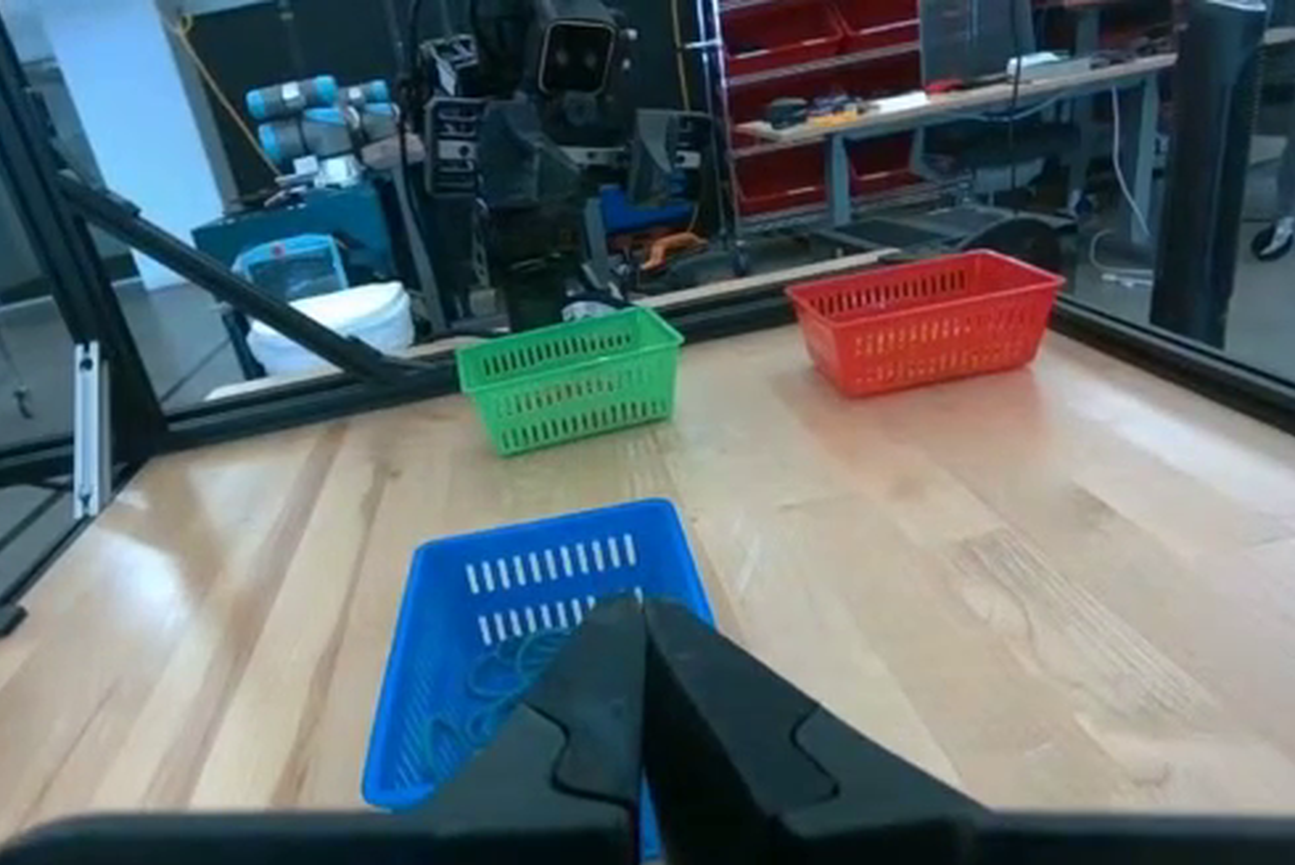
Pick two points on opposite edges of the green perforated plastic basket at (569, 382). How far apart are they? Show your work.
Actual size ≈ 13.5 cm
Edge pixels: (476, 403), (674, 355)
Size in pixels = √((674 − 476)² + (403 − 355)²) = 204 px
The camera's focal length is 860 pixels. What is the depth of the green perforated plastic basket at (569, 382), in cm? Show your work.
Depth = focal length × actual size ÷ size in pixels = 860 × 13.5 ÷ 204 = 56.9 cm
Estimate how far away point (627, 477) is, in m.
0.530
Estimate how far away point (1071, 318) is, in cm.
59.7
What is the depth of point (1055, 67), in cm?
314.5
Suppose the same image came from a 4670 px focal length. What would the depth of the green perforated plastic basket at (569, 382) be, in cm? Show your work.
Depth = focal length × actual size ÷ size in pixels = 4670 × 13.5 ÷ 204 = 309.0 cm
